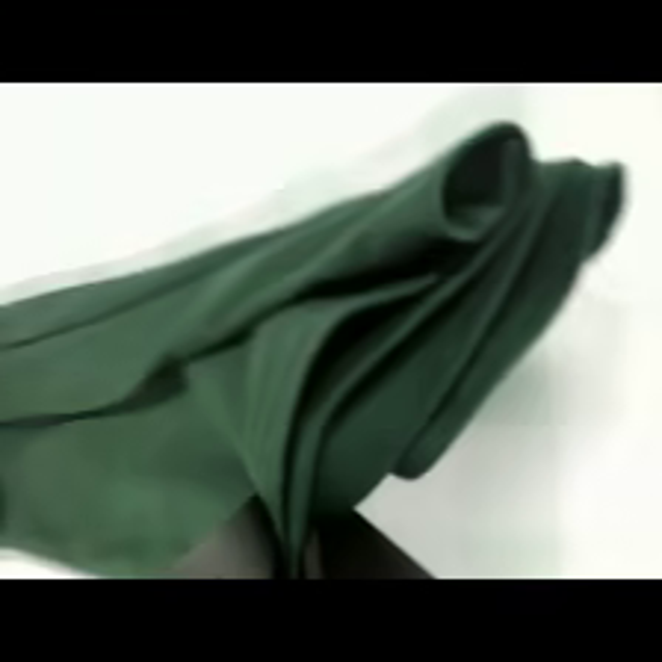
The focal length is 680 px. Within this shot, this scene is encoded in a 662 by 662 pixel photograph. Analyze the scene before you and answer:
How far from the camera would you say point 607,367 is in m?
0.211

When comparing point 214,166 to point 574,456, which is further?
point 214,166

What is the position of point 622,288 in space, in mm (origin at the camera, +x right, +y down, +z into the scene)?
(102, -24, 207)

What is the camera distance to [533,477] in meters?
0.227

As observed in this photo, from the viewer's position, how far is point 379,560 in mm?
140

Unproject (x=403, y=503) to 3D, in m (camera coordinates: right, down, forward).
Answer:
(0.044, 0.052, 0.258)

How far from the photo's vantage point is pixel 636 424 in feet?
0.676

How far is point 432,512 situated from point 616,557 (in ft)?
0.205

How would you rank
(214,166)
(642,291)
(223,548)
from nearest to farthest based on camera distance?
(223,548), (642,291), (214,166)

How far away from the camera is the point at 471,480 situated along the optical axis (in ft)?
0.791

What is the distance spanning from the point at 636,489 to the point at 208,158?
21.9 centimetres

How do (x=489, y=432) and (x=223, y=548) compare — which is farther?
(x=489, y=432)

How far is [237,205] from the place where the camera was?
0.299 m

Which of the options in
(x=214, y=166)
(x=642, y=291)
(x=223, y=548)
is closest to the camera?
(x=223, y=548)

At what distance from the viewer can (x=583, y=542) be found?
0.218 meters

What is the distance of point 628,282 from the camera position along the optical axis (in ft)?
0.676

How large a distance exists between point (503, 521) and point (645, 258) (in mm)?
97

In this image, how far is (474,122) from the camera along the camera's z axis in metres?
0.232

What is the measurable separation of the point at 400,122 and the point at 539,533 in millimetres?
153

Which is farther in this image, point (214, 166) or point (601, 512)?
point (214, 166)

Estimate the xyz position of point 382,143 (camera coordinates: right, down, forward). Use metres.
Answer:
(0.036, -0.085, 0.255)

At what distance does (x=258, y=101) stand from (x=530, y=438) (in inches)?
6.90

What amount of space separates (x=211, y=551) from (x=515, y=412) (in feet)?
0.429
